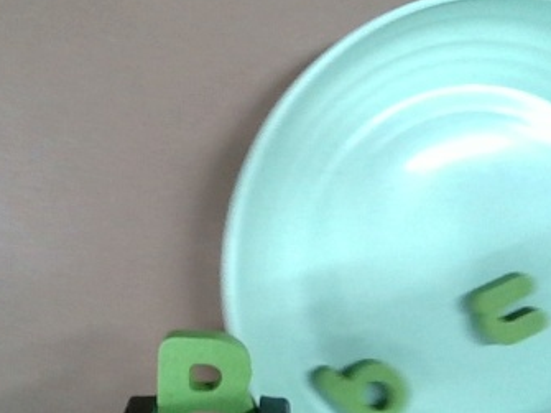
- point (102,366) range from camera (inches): 9.2
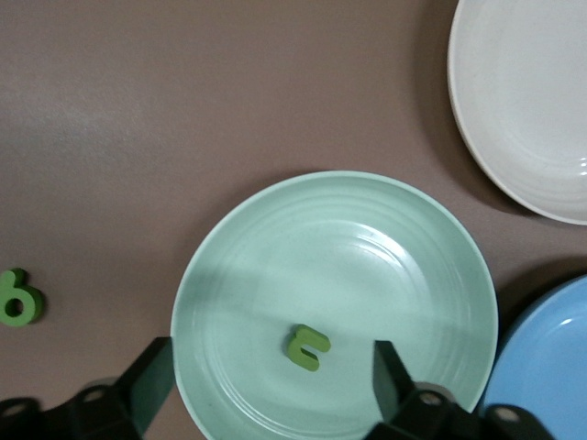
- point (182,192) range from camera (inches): 8.7
